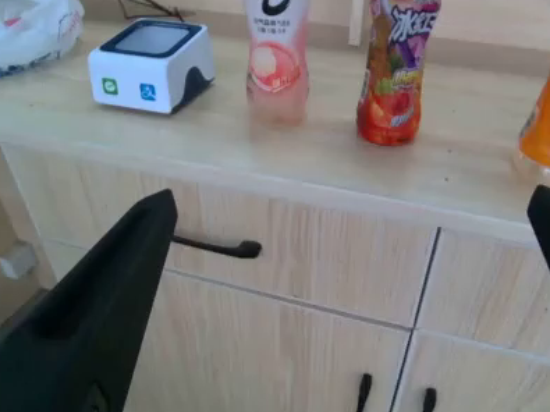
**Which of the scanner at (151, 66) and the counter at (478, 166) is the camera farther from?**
scanner

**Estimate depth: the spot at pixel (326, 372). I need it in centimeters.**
57

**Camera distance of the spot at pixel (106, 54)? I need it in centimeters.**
50

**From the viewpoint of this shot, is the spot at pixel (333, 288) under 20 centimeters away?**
No.

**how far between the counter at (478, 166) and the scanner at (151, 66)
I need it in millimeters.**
341

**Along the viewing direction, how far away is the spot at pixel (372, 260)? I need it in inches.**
17

